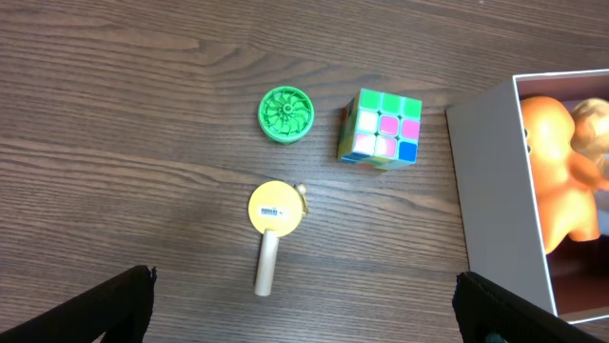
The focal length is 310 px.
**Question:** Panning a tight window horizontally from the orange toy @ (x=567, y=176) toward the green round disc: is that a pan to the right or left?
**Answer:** Left

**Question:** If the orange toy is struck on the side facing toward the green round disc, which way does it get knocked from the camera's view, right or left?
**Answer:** Right

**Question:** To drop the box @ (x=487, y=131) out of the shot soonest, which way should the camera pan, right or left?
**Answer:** Left

